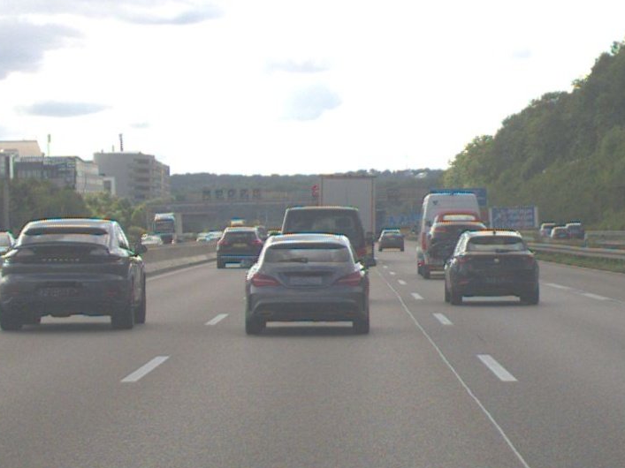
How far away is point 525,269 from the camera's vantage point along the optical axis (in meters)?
57.6

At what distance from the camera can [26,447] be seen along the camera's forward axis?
20.7m

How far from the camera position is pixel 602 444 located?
20590 mm

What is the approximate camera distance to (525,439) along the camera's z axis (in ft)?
68.9

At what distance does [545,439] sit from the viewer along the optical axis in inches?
825
